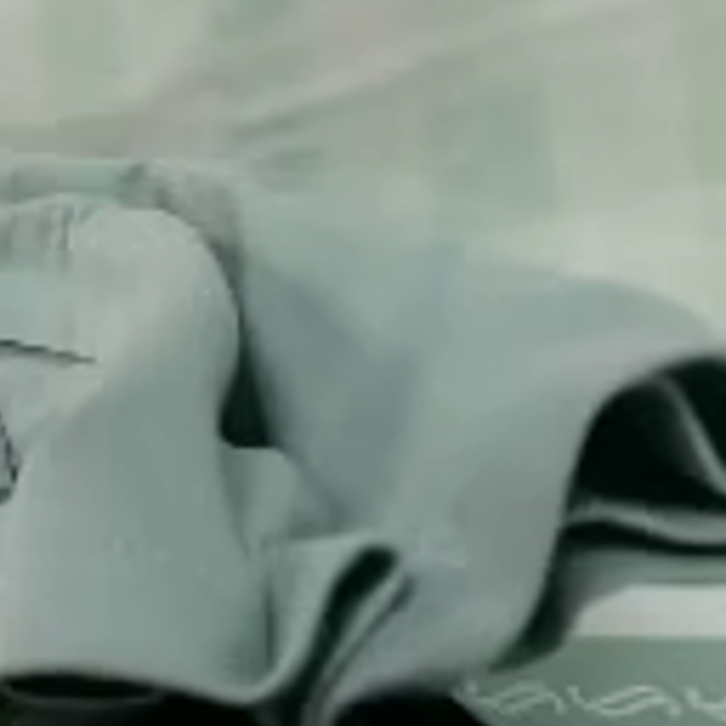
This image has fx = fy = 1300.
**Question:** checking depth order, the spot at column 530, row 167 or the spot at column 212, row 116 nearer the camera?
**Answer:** The spot at column 530, row 167 sits closer.

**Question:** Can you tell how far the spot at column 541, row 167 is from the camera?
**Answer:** Depth: 14.7 inches.

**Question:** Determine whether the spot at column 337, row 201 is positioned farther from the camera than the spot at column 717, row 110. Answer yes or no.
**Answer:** yes

